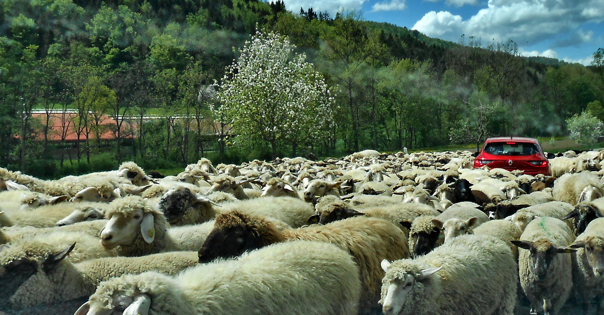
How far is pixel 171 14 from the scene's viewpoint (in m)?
75.1

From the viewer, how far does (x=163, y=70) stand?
35.3 m

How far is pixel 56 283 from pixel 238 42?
67.9 m

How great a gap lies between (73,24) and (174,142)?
37226 millimetres

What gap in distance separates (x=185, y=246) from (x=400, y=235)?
230 cm

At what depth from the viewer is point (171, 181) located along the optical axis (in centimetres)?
921

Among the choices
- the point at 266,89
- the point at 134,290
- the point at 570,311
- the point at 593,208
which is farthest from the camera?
the point at 266,89

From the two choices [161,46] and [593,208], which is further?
[161,46]

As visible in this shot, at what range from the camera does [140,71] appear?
33406 millimetres

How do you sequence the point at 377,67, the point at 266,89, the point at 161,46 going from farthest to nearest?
the point at 161,46 > the point at 377,67 > the point at 266,89

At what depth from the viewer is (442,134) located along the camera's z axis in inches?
1880

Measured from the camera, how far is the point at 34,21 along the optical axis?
47062 millimetres

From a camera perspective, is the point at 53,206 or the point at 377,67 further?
the point at 377,67

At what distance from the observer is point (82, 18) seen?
60781mm

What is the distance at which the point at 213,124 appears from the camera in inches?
1261

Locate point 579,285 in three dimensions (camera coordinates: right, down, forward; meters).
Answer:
(3.05, 1.41, 4.91)

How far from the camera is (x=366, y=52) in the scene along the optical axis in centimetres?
4194

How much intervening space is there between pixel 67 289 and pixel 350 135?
40926 mm

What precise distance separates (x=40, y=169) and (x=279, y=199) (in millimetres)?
20855

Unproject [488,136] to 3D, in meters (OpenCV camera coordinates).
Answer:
(17.74, -2.00, 42.41)

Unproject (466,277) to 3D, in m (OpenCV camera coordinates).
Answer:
(1.40, 1.02, 3.80)

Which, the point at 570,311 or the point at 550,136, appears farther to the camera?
the point at 550,136

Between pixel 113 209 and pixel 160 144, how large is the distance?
85.5 ft
